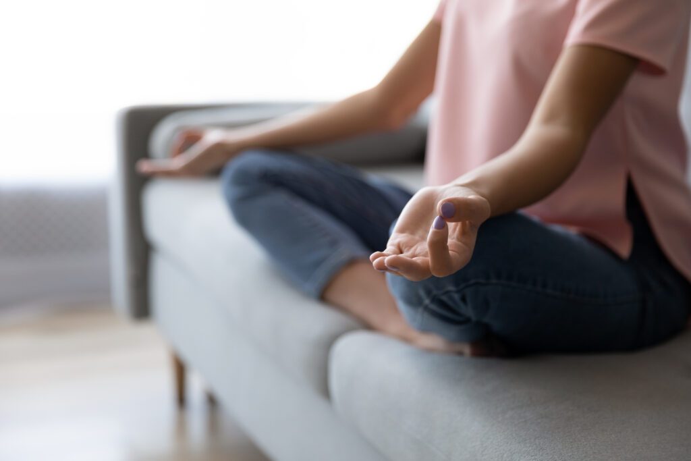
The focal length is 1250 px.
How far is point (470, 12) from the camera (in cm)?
199.3
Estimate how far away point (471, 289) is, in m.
1.649
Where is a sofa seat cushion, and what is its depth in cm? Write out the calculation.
Position in the image: (243, 272)
Edges: (146, 185), (326, 351)
Span in pixels = sqrt((326 - 146)**2 + (351 - 185)**2) = 245 px
Real span ~ 44.2 cm
Distance = focal length * real span / span in pixels = 1250 * 44.2 / 245 = 225.5 cm
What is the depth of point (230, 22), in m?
3.926
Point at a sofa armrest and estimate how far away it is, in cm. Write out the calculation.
Position in the image: (134, 182)
Edges: (112, 215), (424, 108)
Span in pixels = sqrt((424 - 112)**2 + (215 - 108)**2) = 330 px
Real span ~ 80.0 cm
Distance = focal length * real span / span in pixels = 1250 * 80.0 / 330 = 303.0 cm
